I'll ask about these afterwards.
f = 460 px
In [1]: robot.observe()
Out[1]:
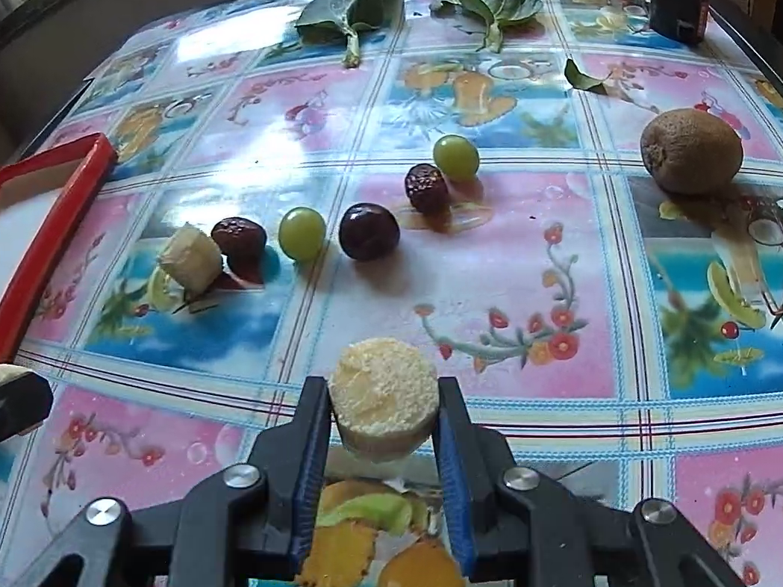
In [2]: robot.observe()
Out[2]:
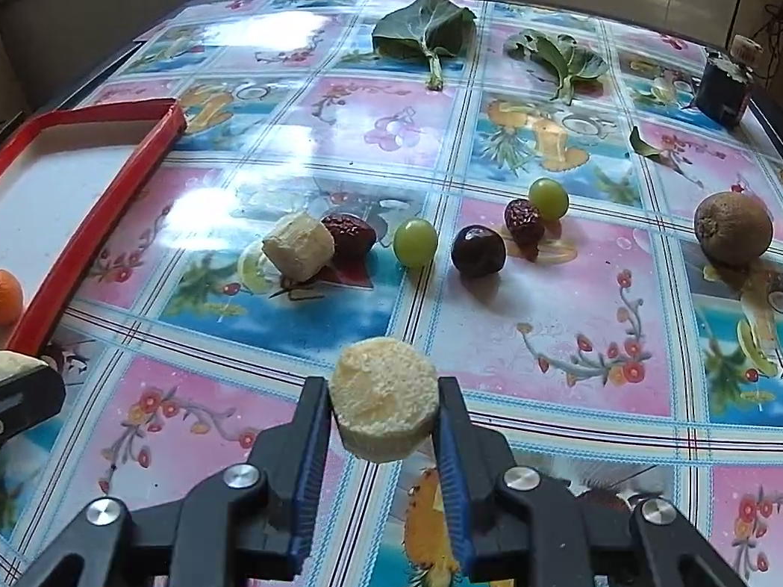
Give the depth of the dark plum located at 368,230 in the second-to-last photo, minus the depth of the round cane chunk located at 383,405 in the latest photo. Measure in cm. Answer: 10 cm
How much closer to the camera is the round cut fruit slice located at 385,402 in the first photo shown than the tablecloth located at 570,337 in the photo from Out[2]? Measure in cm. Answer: 10 cm
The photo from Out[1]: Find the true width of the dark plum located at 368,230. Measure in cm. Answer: about 3 cm
